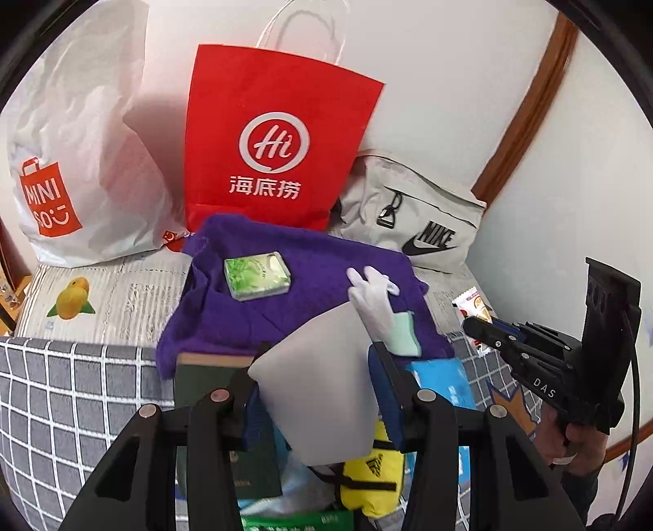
* **the surface at <118, 339> vs the surface at <413, 295> closest:** The surface at <118, 339>
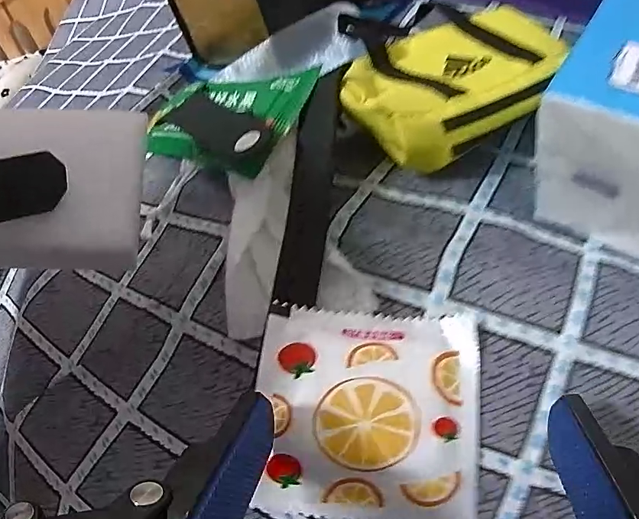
* **the surface at <353, 112> vs the surface at <533, 351> closest:** The surface at <533, 351>
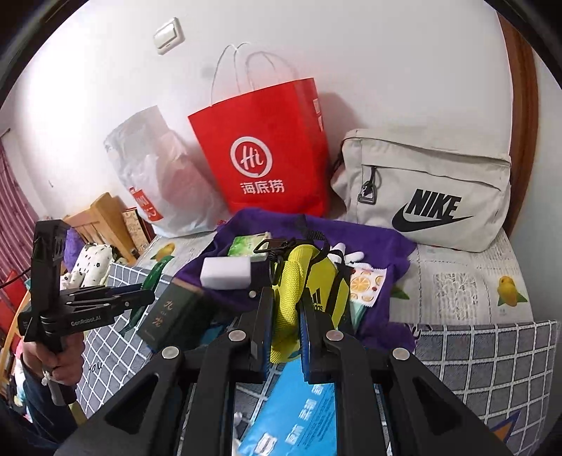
* **the surface at <465, 306> vs the surface at <172, 89> closest:** The surface at <465, 306>
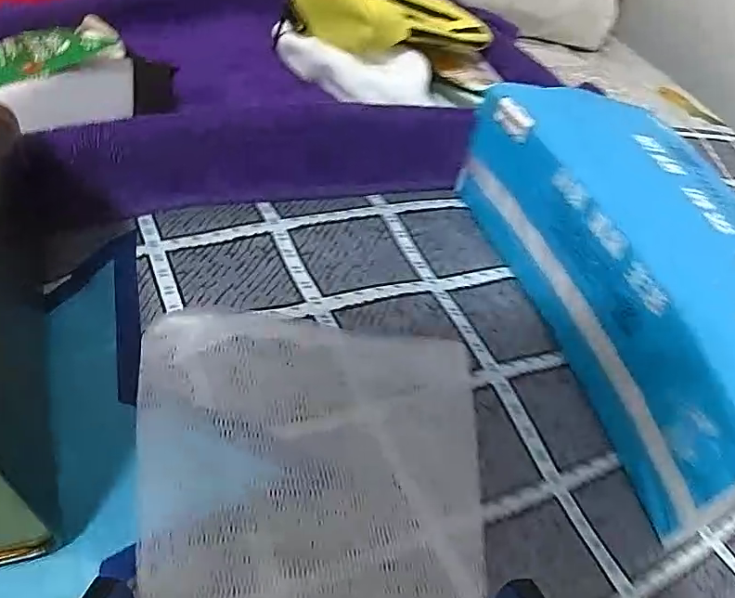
* **the surface at <194, 461> vs the surface at <138, 174> closest:** The surface at <194, 461>
